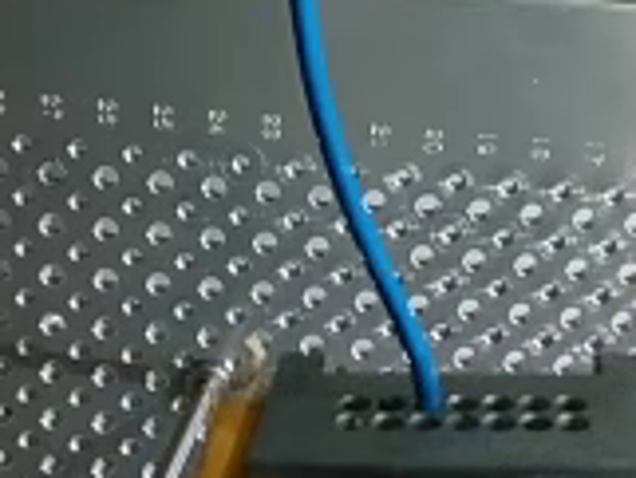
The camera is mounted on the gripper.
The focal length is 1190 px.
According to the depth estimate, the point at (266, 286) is 46cm from the camera.
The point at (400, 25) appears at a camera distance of 43cm.
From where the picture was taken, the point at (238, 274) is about 46cm away.
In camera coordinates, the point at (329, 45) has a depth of 43cm.
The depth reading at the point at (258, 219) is 45cm.
